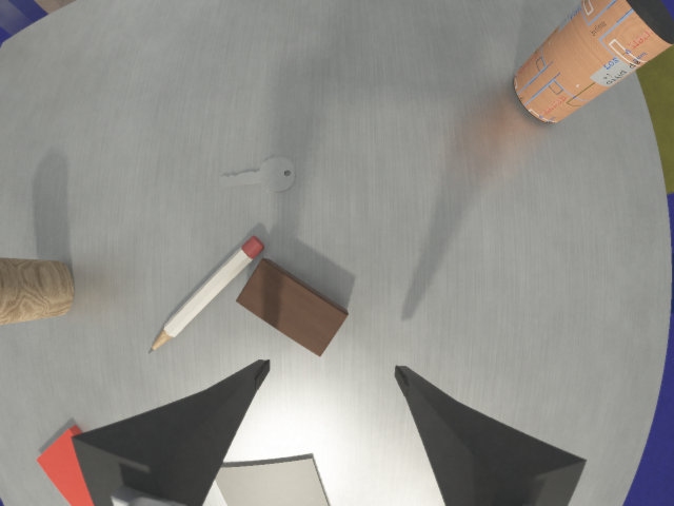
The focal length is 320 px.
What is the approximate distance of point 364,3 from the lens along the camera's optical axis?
0.678 ft

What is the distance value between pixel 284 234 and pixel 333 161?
0.181 ft

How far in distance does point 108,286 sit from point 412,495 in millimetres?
271

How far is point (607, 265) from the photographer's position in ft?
0.65

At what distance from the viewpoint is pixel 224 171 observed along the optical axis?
7.78 inches

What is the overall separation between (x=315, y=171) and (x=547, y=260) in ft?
0.57

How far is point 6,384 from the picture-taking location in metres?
0.18

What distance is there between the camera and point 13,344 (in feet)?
0.61

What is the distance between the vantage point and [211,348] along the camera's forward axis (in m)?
0.19

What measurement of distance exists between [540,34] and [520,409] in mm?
324

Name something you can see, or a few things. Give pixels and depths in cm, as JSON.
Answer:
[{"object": "block", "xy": [292, 307], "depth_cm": 17.3}, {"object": "pencil", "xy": [210, 290], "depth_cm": 18.4}, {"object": "cylinder", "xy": [34, 289], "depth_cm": 14.8}, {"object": "tile", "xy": [272, 483], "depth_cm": 18.3}, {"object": "can", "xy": [591, 54], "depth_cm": 11.8}]

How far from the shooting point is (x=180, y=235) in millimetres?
195

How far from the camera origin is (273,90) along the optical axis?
0.20m

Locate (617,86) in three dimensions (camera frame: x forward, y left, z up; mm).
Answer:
(209, -287, 170)

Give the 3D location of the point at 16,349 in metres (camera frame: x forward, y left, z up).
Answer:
(0.187, 0.304, -0.091)
